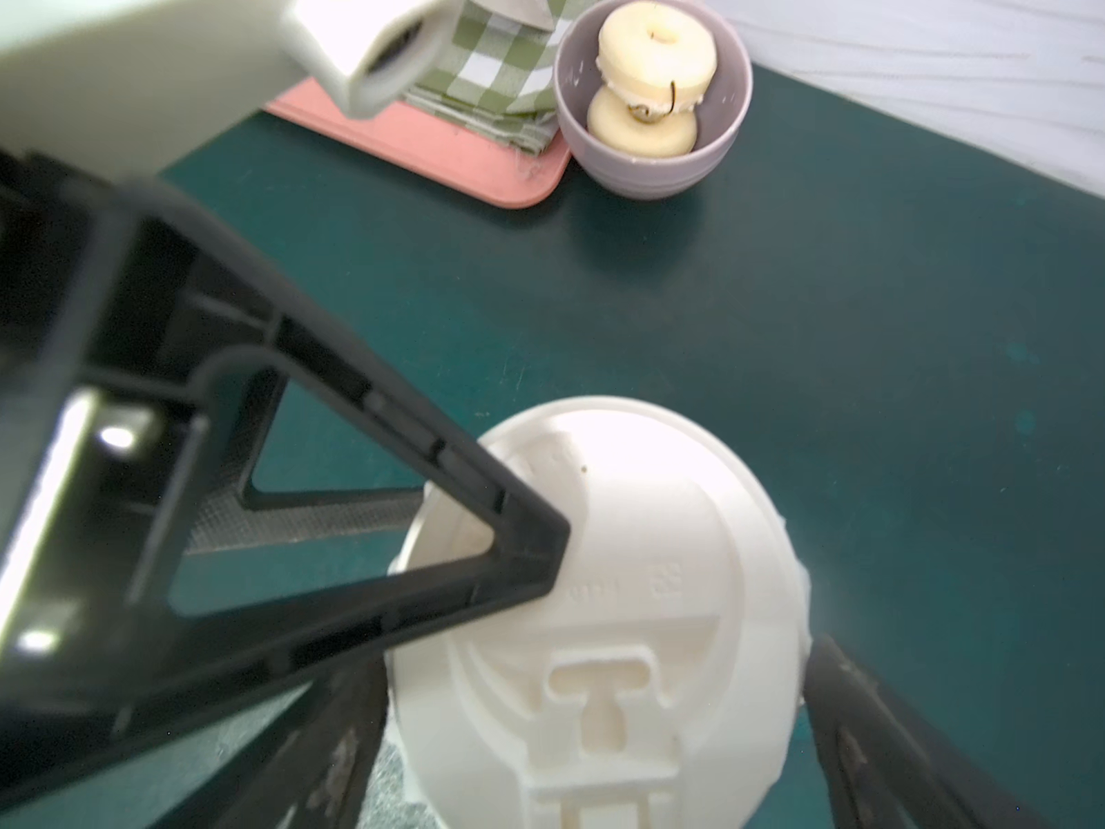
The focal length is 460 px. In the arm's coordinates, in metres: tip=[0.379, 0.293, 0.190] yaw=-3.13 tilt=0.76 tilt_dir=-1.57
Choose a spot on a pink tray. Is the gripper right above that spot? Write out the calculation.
Pink tray: pixel (414, 139)
Going straight down, the gripper lands at: (579, 667)
Offset right in the image ≈ -0.122 m
Offset up in the image ≈ 0.293 m
Image right, in the arm's axes = (cos(yaw), sin(yaw)) = (cos(-3.13), sin(-3.13)) = (-1.000, -0.012)
Image up, in the arm's axes = (-sin(yaw), cos(yaw)) = (0.012, -1.000)
Move = offset right × image right + offset up × image up = -0.122 × (-1.000, -0.012) + 0.293 × (0.012, -1.000) = (0.126, -0.292) m
Target = tip + move = (0.379, 0.293) + (0.126, -0.292) = (0.505, 0.001) m
Length of the move = √(0.126² + (-0.292)²) = 0.318 m
Lined up (within 0.02 m)? 0.318 ≥ 0.02, so no
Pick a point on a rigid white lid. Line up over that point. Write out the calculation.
Rigid white lid: pixel (597, 709)
Going straight down, the gripper lands at: (579, 667)
Offset right in the image ≈ 0.004 m
Offset up in the image ≈ -0.008 m
Image right, in the arm's axes = (cos(yaw), sin(yaw)) = (cos(-3.13), sin(-3.13)) = (-1.000, -0.012)
Image up, in the arm's axes = (-sin(yaw), cos(yaw)) = (0.012, -1.000)
Move = offset right × image right + offset up × image up = 0.004 × (-1.000, -0.012) + (-0.008) × (0.012, -1.000) = (-0.004, 0.008) m
Target = tip + move = (0.379, 0.293) + (-0.004, 0.008) = (0.375, 0.301) m
Length of the move = √((-0.004)² + 0.008²) = 0.009 m
Lined up already (within 0.02 m)? 0.009 < 0.02, so yes
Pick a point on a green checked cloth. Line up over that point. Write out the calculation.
Green checked cloth: pixel (487, 88)
Going straight down, the gripper lands at: (579, 667)
Offset right in the image ≈ -0.070 m
Offset up in the image ≈ 0.335 m
Image right, in the arm's axes = (cos(yaw), sin(yaw)) = (cos(-3.13), sin(-3.13)) = (-1.000, -0.012)
Image up, in the arm's axes = (-sin(yaw), cos(yaw)) = (0.012, -1.000)
Move = offset right × image right + offset up × image up = -0.070 × (-1.000, -0.012) + 0.335 × (0.012, -1.000) = (0.074, -0.334) m
Target = tip + move = (0.379, 0.293) + (0.074, -0.334) = (0.453, -0.041) m
Length of the move = √(0.074² + (-0.334)²) = 0.342 m
Lined up already (within 0.02 m)? 0.342 ≥ 0.02, so no
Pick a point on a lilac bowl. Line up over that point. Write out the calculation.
Lilac bowl: pixel (639, 177)
Going straight down, the gripper lands at: (579, 667)
Offset right in the image ≈ 0.036 m
Offset up in the image ≈ 0.230 m
Image right, in the arm's axes = (cos(yaw), sin(yaw)) = (cos(-3.13), sin(-3.13)) = (-1.000, -0.012)
Image up, in the arm's axes = (-sin(yaw), cos(yaw)) = (0.012, -1.000)
Move = offset right × image right + offset up × image up = 0.036 × (-1.000, -0.012) + 0.230 × (0.012, -1.000) = (-0.033, -0.230) m
Target = tip + move = (0.379, 0.293) + (-0.033, -0.230) = (0.346, 0.063) m
Length of the move = √((-0.033)² + (-0.230)²) = 0.232 m
Lined up already (within 0.02 m)? 0.232 ≥ 0.02, so no
